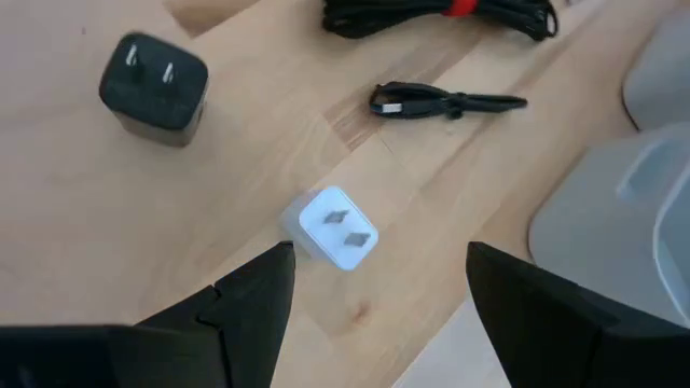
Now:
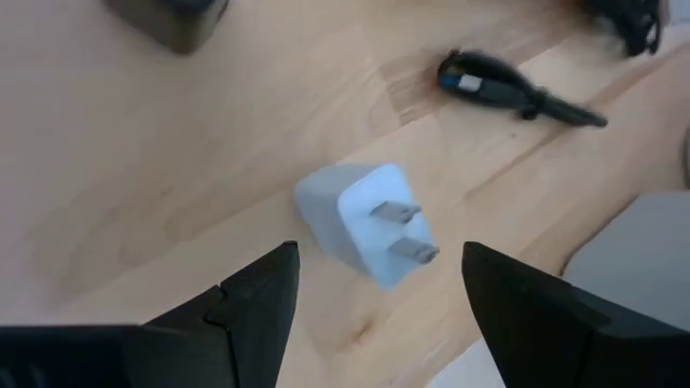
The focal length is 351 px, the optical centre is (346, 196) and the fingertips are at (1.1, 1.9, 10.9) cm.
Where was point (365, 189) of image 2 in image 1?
[316, 206]
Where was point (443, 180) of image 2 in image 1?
[397, 183]
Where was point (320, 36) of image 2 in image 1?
[274, 104]
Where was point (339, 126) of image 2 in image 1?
[303, 165]
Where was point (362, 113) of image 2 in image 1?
[318, 151]
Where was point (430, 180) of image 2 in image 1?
[385, 185]
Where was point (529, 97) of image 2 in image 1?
[450, 102]
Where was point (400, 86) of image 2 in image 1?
[344, 122]
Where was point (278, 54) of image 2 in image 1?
[246, 127]
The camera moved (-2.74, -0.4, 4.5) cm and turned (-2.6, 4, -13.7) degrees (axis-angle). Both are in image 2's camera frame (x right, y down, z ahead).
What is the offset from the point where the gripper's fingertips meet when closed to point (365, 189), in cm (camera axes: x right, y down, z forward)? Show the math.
In image 1: (316, 206)
Lens distortion: small
Without the rotation = (316, 206) rotated by (2.6, -4, 13.7) degrees = (292, 180)
Parallax in x = 292 - 365 = -73 px
Pixels from centre = 292 - 346 = -54 px
Depth = (focal length × move right - pixels from centre × move ahead) / parallax = (351 × (-2.74) - (-54) × 4.5) / (-73) = (-961.74 - (-243)) / (-73) = -718.74 / (-73) = 9.8 cm
Right of the camera = (x - centre x) × depth / focal length = (365 - 346) × 9.8 / 351 = 0.5 cm
Down from the camera = (y - centre y) × depth / focal length = (189 - 196) × 9.8 / 351 = -0.2 cm
Offset = (right, down, depth) - fingertips = (0.5, -0.2, 9.8) - (1.1, 1.9, 10.9) = (-0.6, -2.1, -1.1) cm
Between the fingers? no
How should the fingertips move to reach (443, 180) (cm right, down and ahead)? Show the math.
In image 1: (397, 183)
Lens distortion: small
Without the rotation = (397, 183) rotated by (2.6, -4, 13.7) degrees = (376, 177)
Parallax in x = 376 - 443 = -67 px
Pixels from centre = 376 - 346 = 30 px
Depth = (focal length × move right - pixels from centre × move ahead) / parallax = (351 × (-2.74) - 30 × 4.5) / (-67) = (-961.74 - 135) / (-67) = -1096.74 / (-67) = 16.4 cm
Right of the camera = (x - centre x) × depth / focal length = (443 - 346) × 16.4 / 351 = 4.5 cm
Down from the camera = (y - centre y) × depth / focal length = (180 - 196) × 16.4 / 351 = -0.7 cm
Offset = (right, down, depth) - fingertips = (4.5, -0.7, 16.4) - (1.1, 1.9, 10.9) = (3.4, -2.6, 5.5) cm
Between the fingers? no
